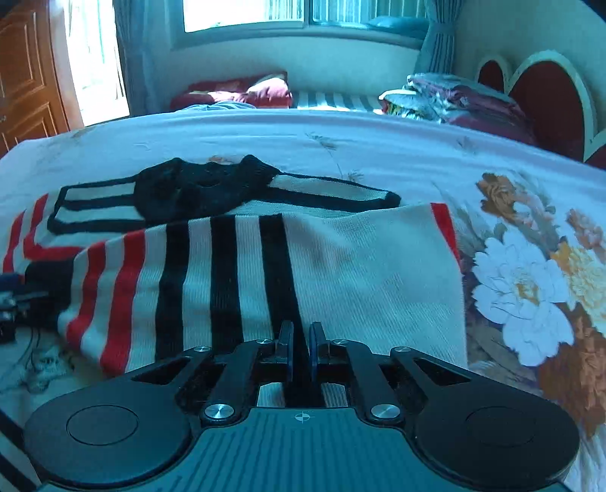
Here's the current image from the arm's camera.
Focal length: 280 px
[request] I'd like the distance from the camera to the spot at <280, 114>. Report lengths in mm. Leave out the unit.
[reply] 408
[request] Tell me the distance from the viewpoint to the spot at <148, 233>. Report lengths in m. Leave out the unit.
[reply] 0.205
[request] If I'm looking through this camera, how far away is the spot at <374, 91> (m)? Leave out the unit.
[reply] 1.542
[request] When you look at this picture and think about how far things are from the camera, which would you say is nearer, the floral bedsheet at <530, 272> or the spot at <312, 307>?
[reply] spot at <312, 307>
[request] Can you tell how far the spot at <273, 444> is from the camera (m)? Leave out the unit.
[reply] 0.046
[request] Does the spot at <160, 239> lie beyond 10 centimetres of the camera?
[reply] yes
